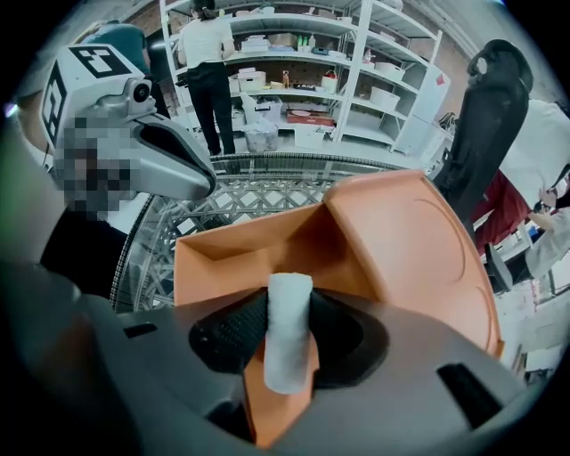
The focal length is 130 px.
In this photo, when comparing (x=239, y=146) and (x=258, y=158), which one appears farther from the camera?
(x=239, y=146)

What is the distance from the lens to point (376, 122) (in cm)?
175.9

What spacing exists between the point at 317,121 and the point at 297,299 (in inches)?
80.37

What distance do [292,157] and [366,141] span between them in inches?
89.68

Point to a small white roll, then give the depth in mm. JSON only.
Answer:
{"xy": [288, 329], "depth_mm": 79}

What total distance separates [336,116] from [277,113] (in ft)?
3.225

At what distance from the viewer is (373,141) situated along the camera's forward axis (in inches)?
70.35

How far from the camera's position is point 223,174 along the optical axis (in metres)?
0.242

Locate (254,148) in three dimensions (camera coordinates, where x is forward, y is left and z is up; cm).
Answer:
(137.7, 38.4, 84.9)

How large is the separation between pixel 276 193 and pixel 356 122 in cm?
250.0

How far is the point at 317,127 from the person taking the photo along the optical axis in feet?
4.956

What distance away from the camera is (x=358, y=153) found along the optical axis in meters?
1.555

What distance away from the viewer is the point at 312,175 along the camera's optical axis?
23.9cm

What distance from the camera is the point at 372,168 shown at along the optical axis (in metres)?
0.246

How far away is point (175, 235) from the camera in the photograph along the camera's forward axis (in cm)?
16.1

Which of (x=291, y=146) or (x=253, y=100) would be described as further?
(x=291, y=146)

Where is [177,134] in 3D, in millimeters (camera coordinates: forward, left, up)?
(90, 103, 83)

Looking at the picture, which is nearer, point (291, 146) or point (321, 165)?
point (321, 165)
